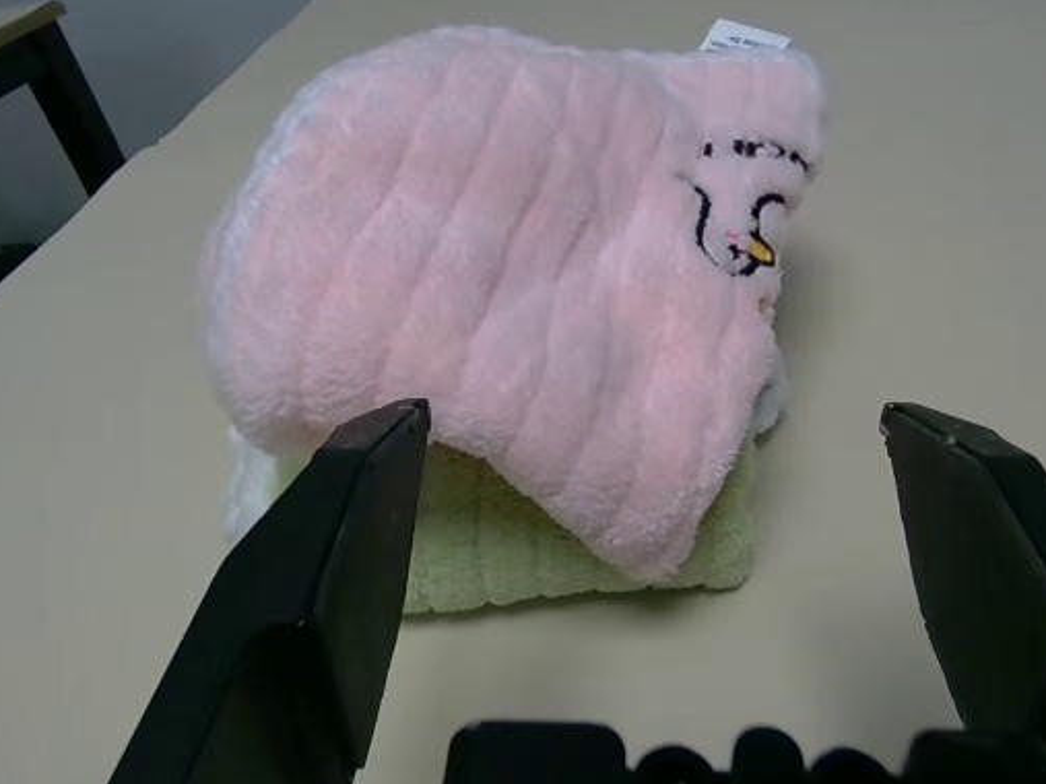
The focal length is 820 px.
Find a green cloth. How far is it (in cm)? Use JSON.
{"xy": [485, 549], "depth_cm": 18.1}
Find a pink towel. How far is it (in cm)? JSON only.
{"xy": [504, 227], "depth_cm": 16.0}
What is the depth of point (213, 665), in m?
0.070
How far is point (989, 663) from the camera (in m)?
0.087
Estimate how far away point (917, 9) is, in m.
0.495
